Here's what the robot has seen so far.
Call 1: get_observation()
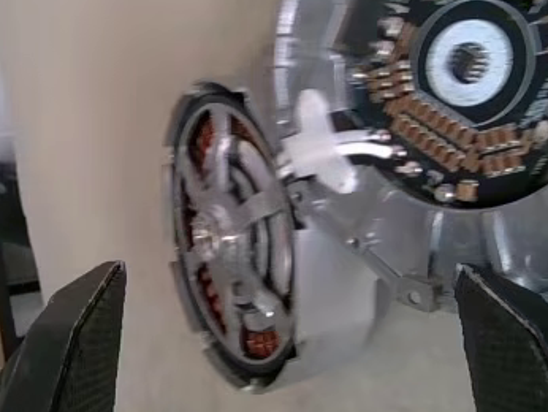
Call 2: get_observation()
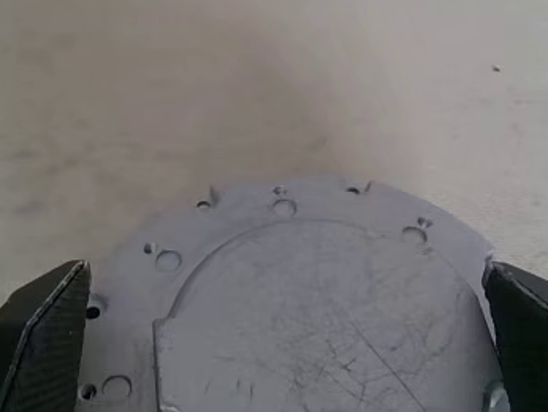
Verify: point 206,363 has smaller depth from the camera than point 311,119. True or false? true
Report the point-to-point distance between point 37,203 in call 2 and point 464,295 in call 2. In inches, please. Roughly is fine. 5 inches
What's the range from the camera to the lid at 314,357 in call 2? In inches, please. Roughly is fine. 4 inches
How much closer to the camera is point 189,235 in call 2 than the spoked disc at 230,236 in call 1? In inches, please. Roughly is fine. 3 inches
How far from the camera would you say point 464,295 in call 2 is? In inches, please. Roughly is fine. 4 inches
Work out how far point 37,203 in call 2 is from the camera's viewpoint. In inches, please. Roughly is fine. 7 inches
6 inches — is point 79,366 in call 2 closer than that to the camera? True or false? true
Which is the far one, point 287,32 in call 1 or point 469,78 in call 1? point 287,32 in call 1
